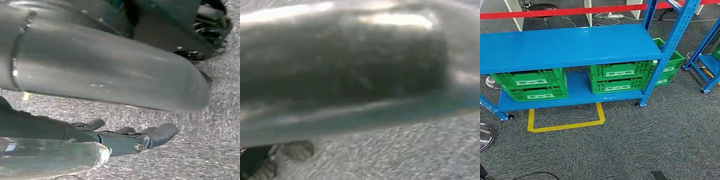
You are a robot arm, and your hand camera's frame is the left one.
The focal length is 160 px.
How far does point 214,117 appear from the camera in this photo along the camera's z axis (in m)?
0.347

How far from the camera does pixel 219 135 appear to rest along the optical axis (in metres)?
0.338

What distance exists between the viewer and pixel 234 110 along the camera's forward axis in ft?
1.109

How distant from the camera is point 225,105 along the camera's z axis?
13.57 inches

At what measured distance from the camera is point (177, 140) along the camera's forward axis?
36.0 cm

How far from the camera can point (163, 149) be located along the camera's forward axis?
0.367 m

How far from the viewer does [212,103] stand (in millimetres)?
354

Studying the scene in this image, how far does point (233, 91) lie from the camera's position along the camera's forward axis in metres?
0.346
